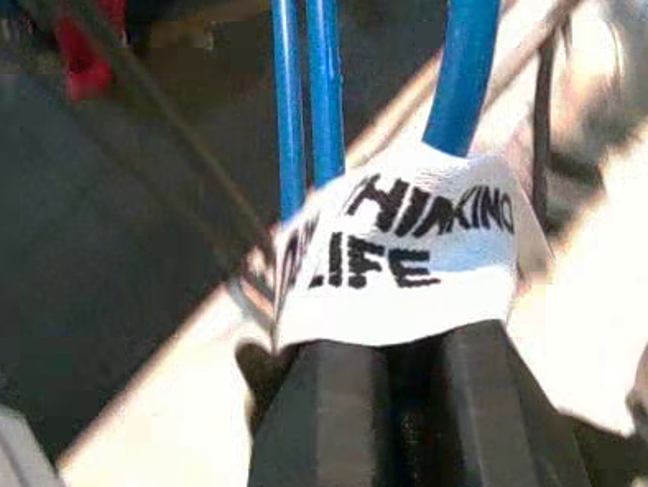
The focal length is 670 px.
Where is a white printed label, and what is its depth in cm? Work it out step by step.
Pixel: (395, 255)
Opposite edges: (392, 153), (398, 343)
Span in pixels = √((398 − 392)² + (343 − 153)²) = 190 px
Real span ≈ 2.2 cm
Distance from the camera = focal length × real span ÷ span in pixels = 670 × 2.2 ÷ 190 = 7.8 cm
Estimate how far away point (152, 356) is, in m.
1.057
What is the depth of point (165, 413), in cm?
100.1
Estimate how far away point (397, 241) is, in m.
0.077
